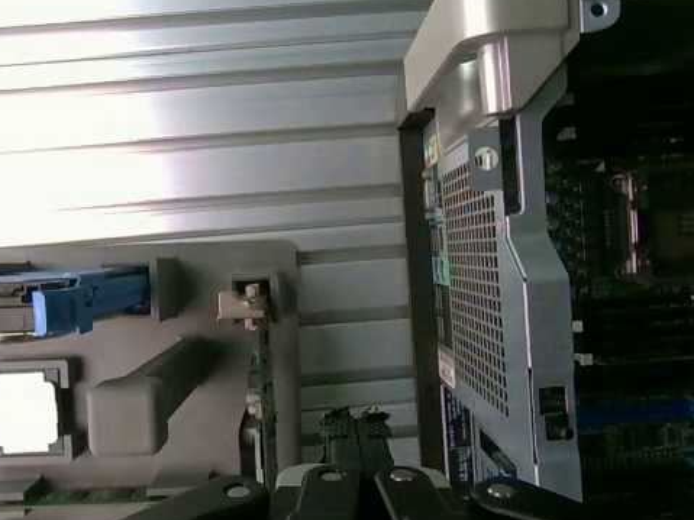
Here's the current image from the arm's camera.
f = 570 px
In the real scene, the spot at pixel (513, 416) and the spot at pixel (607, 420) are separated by 17.0 centimeters, point to point.
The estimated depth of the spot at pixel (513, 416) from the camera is 22.9 centimeters.
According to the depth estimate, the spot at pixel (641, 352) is 35.0 centimeters from the camera.
